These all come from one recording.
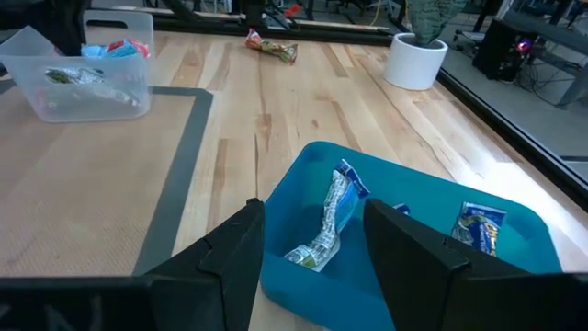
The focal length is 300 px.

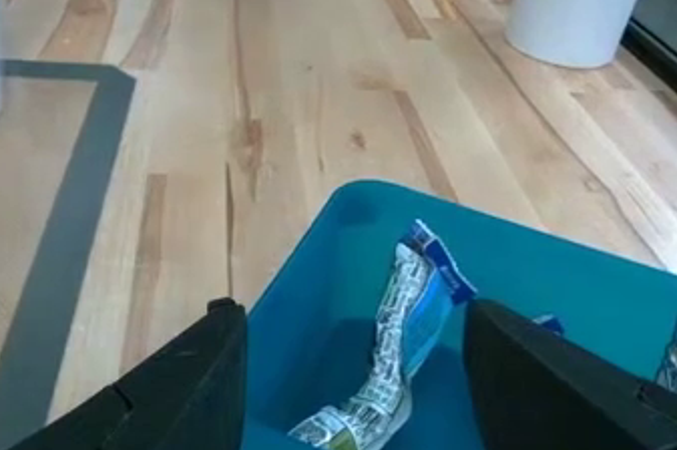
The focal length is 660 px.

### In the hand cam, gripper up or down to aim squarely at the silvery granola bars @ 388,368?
Down

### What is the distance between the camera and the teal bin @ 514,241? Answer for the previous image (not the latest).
~0.222 m

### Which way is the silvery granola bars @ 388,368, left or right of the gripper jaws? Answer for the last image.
Right

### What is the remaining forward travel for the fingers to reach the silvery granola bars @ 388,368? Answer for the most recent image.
~0.098 m

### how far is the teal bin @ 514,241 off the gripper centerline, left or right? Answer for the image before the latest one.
Right by 0.157 m

